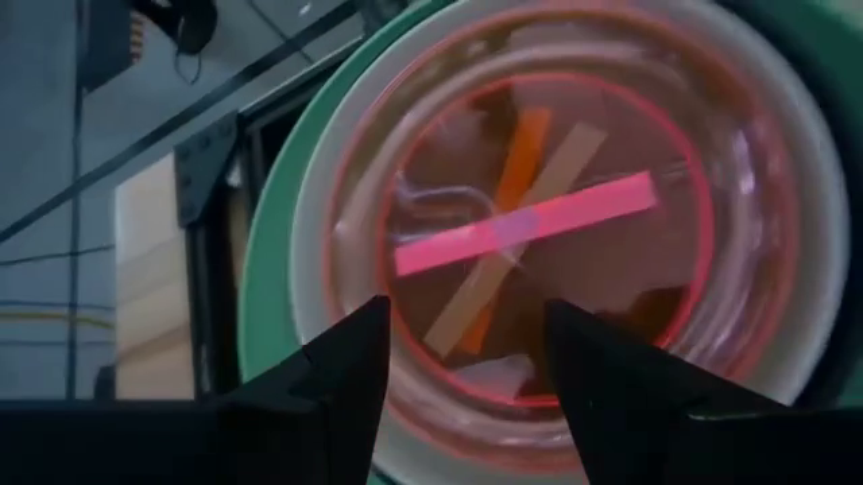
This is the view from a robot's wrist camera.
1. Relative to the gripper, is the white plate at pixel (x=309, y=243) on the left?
yep
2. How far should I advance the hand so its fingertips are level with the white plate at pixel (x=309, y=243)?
3.4 inches
